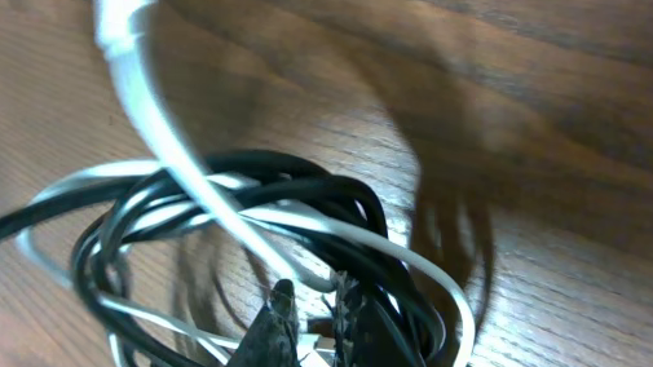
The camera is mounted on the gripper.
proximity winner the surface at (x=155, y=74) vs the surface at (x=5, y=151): the surface at (x=155, y=74)
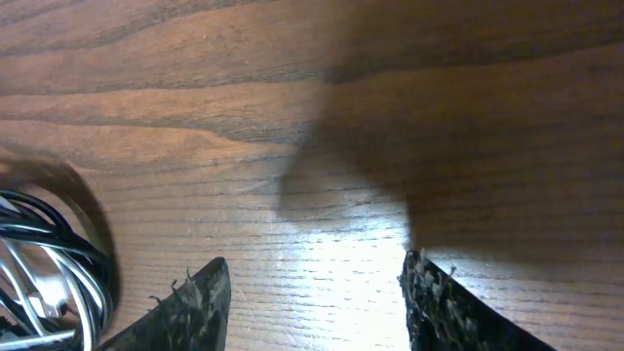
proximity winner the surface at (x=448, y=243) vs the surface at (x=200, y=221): the surface at (x=448, y=243)
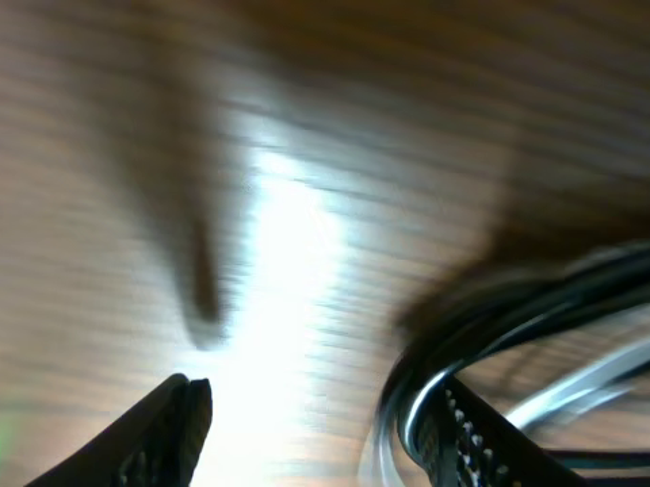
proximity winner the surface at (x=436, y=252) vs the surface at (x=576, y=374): the surface at (x=436, y=252)
